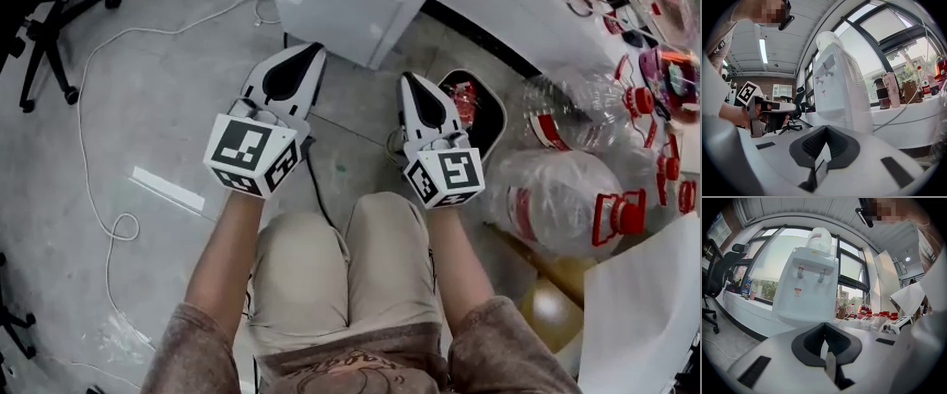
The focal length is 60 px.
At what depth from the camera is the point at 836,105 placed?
278 millimetres

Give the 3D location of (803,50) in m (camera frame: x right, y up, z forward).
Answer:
(-0.926, 1.873, 1.896)

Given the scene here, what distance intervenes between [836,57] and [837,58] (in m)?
0.013

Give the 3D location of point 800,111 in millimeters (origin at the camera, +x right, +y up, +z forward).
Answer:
(-532, -302, 1151)

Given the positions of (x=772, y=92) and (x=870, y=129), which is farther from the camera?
(x=772, y=92)

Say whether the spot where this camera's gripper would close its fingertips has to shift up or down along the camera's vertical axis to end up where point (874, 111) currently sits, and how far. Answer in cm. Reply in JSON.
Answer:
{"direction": "down", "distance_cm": 5.6}

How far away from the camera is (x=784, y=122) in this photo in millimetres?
163

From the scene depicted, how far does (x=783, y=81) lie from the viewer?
2884 millimetres

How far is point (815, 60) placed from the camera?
6.541 feet

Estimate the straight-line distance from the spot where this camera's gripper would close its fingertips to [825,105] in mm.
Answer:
262

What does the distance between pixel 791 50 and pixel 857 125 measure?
305.3 cm

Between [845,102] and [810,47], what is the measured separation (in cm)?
239.3

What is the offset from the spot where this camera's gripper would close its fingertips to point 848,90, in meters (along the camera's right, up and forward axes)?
(0.093, 0.078, 0.108)

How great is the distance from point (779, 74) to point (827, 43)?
3459mm

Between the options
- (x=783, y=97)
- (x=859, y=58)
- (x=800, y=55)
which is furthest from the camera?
(x=800, y=55)

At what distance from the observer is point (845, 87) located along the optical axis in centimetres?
22.1

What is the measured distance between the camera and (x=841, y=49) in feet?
0.968

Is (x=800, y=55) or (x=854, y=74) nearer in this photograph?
(x=854, y=74)

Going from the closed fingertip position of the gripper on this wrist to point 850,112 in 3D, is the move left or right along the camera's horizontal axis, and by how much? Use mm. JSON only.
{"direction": "right", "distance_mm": 95}

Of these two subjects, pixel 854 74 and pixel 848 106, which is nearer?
pixel 848 106

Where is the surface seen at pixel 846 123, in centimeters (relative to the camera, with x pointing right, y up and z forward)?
(8.0, -10.6, 20.9)

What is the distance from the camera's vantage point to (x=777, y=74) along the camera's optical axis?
99.79 inches

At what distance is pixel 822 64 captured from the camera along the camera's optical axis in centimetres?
34.9

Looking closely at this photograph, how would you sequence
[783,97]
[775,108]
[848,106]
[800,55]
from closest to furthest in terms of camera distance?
[775,108], [848,106], [783,97], [800,55]

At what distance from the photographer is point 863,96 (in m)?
0.296

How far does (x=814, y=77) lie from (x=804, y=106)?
65.32 inches

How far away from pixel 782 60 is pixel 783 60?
0.059m
